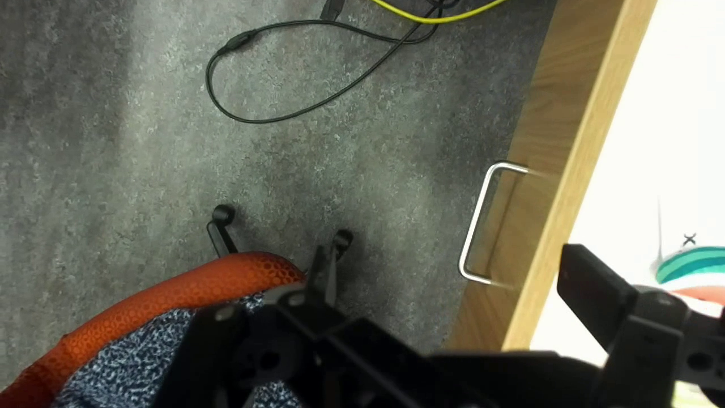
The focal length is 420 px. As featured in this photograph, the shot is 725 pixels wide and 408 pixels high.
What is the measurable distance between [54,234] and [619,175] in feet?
4.99

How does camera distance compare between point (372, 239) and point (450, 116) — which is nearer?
point (450, 116)

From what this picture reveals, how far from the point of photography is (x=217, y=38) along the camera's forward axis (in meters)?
1.11

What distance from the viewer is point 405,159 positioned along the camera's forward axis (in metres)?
1.10

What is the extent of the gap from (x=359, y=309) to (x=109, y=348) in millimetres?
665

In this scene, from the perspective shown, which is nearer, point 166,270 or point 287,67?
point 287,67

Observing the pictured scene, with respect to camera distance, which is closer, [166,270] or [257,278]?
[257,278]

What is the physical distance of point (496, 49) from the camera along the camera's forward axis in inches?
40.23

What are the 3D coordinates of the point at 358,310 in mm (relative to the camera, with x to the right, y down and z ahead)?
(-16, 306, 1206)

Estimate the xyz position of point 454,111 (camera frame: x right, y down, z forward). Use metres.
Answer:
(0.231, -0.238, 1.062)

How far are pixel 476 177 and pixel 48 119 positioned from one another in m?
1.24

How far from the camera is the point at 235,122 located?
3.763ft

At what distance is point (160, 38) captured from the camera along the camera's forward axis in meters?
1.13

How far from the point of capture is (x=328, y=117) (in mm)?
1104

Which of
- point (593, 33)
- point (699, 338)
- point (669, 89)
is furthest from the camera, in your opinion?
point (669, 89)

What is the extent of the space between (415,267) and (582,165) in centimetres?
91.0

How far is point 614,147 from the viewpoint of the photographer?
36.4cm

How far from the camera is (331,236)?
3.837ft

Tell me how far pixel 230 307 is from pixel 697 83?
415 millimetres

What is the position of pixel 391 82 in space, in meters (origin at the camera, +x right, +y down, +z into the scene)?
(0.070, -0.314, 1.065)

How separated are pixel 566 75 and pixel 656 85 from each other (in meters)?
0.10

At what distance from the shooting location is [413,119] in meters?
1.08

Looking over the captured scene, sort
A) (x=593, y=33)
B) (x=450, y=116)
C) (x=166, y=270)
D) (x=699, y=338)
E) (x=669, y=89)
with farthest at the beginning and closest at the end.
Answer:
(x=166, y=270) > (x=450, y=116) > (x=669, y=89) > (x=593, y=33) > (x=699, y=338)
